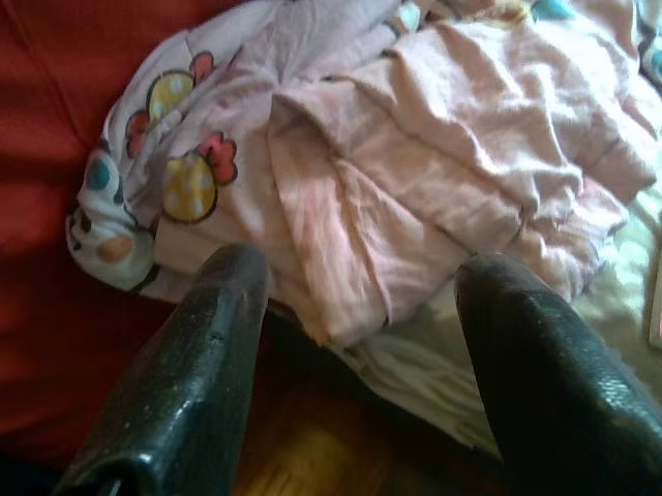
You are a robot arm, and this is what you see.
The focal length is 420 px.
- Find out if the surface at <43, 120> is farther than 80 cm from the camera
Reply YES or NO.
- NO
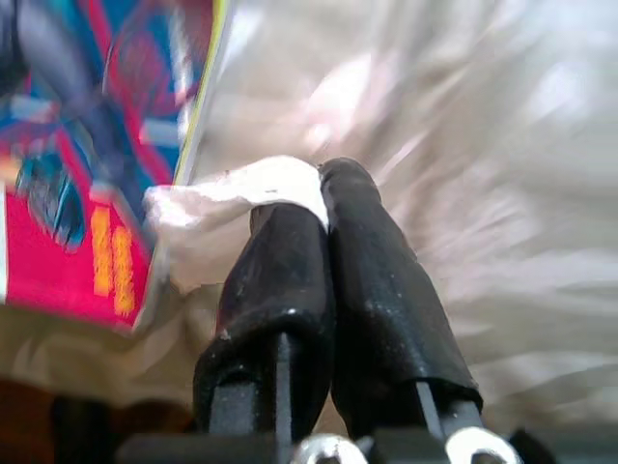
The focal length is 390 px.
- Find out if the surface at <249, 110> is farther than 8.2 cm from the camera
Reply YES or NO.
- YES
